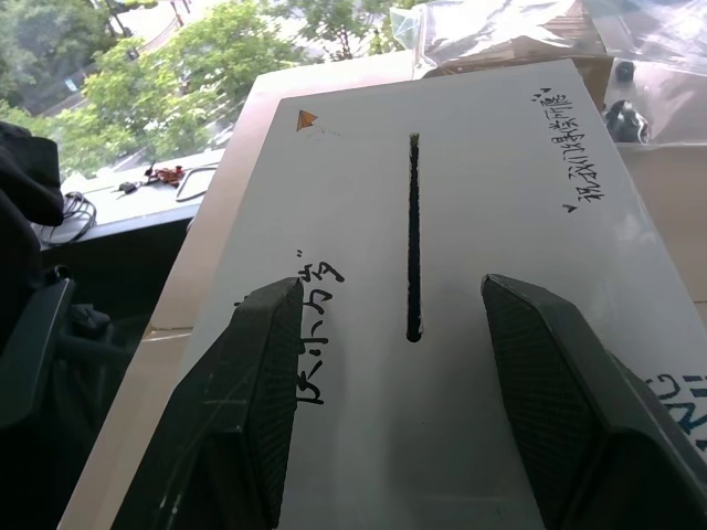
Which has the lower depth value, the spot at pixel (185, 189) or the spot at pixel (447, 451)?
the spot at pixel (447, 451)
How much more distant than the spot at pixel (456, 371) is the spot at pixel (594, 36)?
7.4 inches
If I'm looking through this camera, how far away is the spot at pixel (330, 403)?
3.7 inches
How much distance separates the camera from the spot at pixel (303, 213)?
5.4 inches
Camera-to-spot at pixel (499, 221) range?
4.6 inches
